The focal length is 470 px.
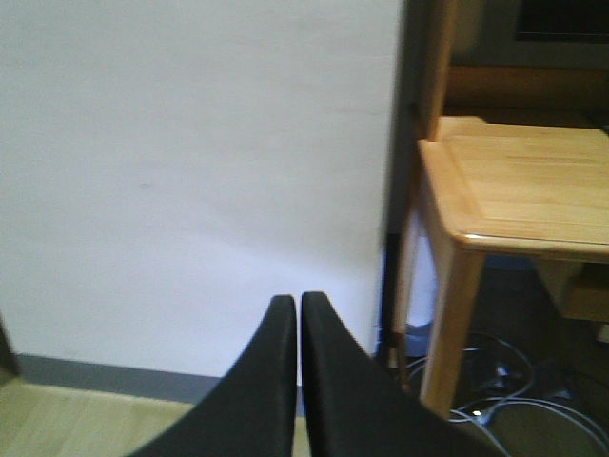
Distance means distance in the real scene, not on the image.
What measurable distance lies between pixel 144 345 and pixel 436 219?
0.786 metres

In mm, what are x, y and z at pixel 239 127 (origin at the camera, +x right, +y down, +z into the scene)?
(-95, -141, 825)

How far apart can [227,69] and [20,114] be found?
0.407 m

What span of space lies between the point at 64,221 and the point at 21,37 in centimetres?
36.5

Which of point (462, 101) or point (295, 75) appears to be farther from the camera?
point (462, 101)

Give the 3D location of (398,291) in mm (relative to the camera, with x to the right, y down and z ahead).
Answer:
(266, 215, 1200)

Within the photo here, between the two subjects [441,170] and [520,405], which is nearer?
[441,170]

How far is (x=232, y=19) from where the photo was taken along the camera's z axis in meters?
0.739

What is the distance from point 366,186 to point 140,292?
1.830ft

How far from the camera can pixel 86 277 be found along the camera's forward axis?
1.047m

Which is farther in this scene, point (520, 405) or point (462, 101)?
point (520, 405)

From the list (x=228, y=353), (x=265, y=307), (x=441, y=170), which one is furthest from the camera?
(x=228, y=353)

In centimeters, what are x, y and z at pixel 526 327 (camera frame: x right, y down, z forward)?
(72.1, 37.1, 147.0)

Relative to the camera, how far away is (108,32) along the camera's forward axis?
2.528 ft

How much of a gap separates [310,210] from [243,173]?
14.4cm

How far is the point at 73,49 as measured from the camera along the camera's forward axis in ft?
2.597

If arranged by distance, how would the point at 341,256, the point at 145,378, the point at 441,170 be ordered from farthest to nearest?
the point at 145,378 → the point at 341,256 → the point at 441,170

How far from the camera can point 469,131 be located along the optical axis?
84.3 centimetres

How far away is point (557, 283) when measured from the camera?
1.930 feet

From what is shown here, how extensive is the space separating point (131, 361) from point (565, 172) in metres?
1.014

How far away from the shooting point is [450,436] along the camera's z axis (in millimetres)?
61

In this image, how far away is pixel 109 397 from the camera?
1.223 metres

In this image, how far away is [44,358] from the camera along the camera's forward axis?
3.955 feet
